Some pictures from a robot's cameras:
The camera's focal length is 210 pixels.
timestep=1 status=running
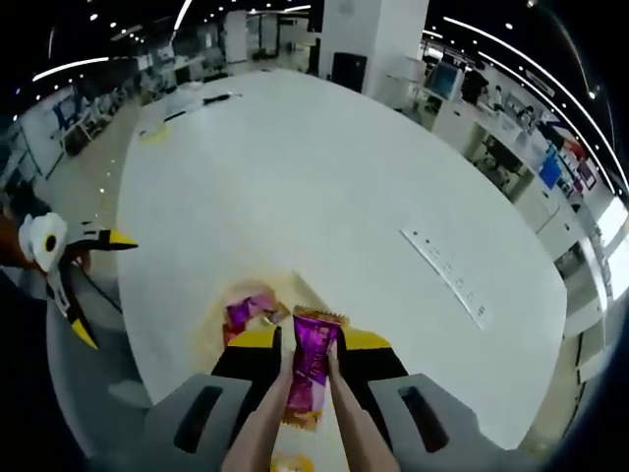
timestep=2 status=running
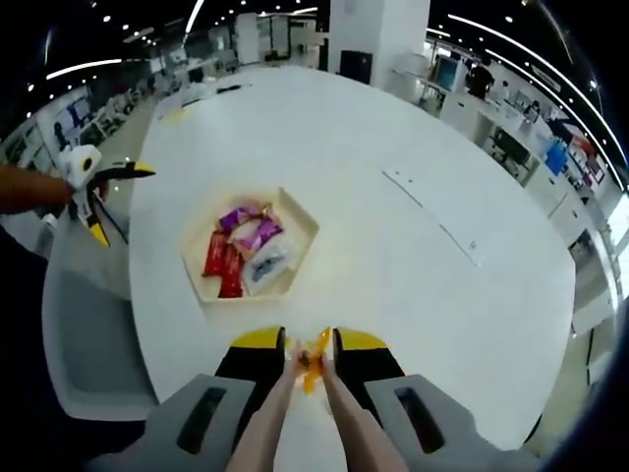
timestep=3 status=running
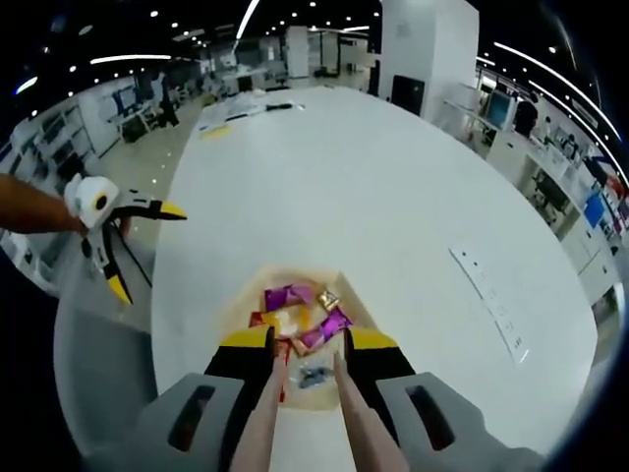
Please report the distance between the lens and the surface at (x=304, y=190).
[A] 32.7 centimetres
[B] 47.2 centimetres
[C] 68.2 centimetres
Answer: B
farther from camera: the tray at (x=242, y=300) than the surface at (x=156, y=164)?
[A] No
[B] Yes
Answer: A
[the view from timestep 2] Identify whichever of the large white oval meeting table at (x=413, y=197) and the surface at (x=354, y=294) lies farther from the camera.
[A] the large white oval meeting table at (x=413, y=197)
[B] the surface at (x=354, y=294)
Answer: A
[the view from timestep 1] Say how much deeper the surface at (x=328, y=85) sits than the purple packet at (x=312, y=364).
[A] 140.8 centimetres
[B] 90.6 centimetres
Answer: B
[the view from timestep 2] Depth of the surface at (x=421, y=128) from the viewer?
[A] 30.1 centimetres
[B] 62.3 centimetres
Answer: B
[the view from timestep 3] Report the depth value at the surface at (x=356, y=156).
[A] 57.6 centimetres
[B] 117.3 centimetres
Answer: A
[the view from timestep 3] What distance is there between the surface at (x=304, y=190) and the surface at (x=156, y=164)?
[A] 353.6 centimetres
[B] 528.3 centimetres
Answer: A
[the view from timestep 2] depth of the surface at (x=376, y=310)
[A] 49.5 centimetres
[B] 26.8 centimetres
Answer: B
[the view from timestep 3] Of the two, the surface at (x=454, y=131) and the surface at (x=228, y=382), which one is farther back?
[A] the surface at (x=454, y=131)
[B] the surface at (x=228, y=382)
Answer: A
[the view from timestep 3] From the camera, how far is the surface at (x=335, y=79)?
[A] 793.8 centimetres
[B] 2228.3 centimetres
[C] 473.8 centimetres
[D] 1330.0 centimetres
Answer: C
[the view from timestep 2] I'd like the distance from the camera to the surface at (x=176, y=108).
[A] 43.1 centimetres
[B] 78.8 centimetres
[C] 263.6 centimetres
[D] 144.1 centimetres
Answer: B
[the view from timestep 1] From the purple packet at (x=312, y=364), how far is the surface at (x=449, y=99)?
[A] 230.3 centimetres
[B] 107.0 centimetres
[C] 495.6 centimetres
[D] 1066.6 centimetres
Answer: A
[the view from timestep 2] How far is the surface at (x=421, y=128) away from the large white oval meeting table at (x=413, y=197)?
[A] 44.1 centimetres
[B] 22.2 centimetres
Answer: A
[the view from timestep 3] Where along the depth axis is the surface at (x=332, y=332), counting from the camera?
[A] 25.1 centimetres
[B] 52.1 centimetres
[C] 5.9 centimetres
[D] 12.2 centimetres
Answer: A
